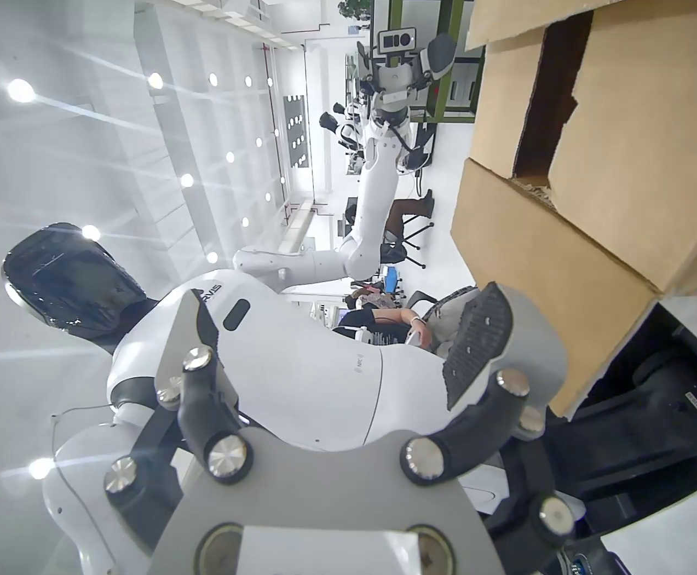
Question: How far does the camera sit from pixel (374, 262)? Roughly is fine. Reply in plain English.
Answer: The depth is 750 millimeters.

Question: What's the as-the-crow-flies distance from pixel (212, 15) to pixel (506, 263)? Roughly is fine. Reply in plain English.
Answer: Roughly 6436 millimeters in a straight line.

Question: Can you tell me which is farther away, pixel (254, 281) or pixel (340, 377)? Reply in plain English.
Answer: Pixel (254, 281) sits farther back.

